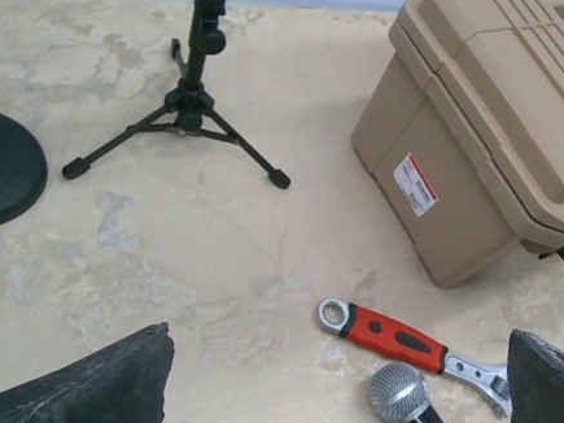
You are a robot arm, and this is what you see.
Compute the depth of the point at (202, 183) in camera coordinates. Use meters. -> Approx. 0.550 meters.
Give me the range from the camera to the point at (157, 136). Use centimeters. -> Approx. 56.2 centimeters.
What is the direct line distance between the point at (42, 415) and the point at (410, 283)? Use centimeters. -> Approx. 49.7 centimeters.
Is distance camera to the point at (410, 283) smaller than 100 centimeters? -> Yes.
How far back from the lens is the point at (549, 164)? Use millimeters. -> Approx. 393 millimeters.
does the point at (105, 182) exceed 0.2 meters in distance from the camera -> Yes.
